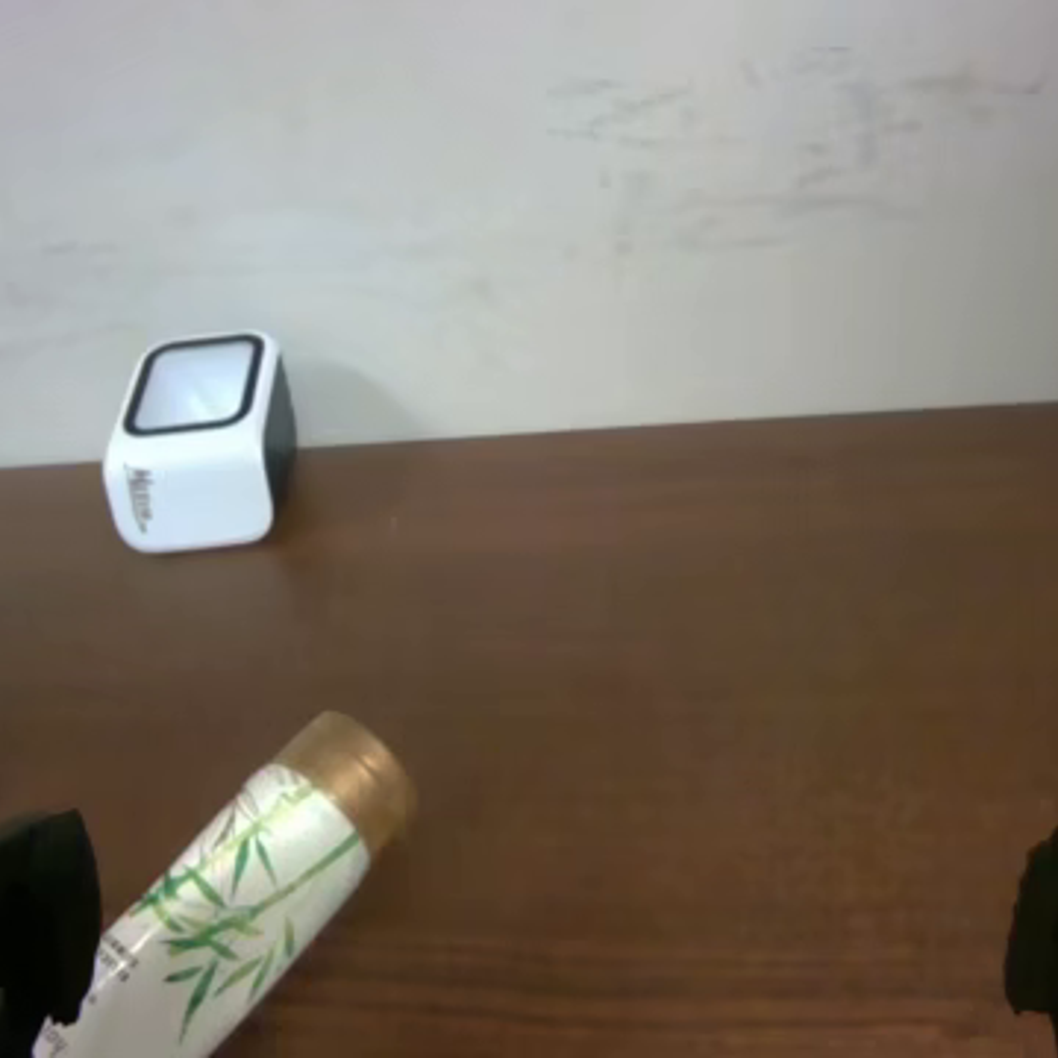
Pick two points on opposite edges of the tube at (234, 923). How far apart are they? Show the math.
True size ≈ 4.4 cm
Endpoints: (172, 866), (284, 970)
Apparent size = √((284 − 172)² + (970 − 866)²) = 153 px
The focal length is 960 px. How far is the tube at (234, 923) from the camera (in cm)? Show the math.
Distance from the camera = focal length × true size ÷ apparent size = 960 × 4.4 ÷ 153 = 27.6 cm
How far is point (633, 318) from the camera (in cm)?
59.9
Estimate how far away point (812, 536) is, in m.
0.488
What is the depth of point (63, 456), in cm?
67.8
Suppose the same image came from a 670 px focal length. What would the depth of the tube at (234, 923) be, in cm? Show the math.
Distance from the camera = focal length × true size ÷ apparent size = 670 × 4.4 ÷ 153 = 19.3 cm
